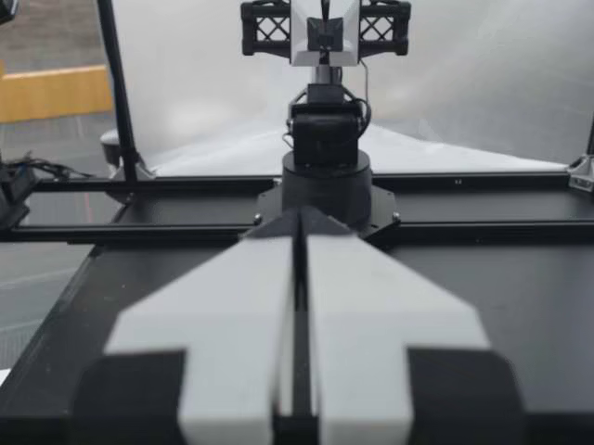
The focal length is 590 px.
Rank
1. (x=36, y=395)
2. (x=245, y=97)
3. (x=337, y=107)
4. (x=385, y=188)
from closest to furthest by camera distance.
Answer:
(x=36, y=395), (x=337, y=107), (x=385, y=188), (x=245, y=97)

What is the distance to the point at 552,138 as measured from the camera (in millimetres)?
1153

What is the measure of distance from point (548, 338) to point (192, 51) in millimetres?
790

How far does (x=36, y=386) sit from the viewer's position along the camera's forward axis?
0.563 metres

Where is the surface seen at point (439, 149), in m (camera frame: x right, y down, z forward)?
(0.287, -0.161, 1.168)

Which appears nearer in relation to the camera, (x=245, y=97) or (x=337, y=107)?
(x=337, y=107)

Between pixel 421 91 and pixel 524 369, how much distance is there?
74.0 cm

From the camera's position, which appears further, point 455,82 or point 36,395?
point 455,82

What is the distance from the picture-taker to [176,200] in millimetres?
951

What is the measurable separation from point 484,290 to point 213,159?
0.614 meters

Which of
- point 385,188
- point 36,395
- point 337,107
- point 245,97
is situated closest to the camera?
point 36,395

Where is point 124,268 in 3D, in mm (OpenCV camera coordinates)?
(-217, 48, 759)

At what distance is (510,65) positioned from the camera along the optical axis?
44.05 inches

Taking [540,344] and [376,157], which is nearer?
[540,344]

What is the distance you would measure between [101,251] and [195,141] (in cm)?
42.1

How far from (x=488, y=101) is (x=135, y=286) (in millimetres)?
793

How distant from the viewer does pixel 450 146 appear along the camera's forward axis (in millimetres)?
1183

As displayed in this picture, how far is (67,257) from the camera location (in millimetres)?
851

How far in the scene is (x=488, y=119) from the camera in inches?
46.22

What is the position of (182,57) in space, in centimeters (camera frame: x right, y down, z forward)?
(-20.5, -31.8, 108.4)

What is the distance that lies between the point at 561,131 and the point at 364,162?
591 millimetres

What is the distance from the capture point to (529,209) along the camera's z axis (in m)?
0.888

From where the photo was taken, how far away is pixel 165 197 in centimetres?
96.4
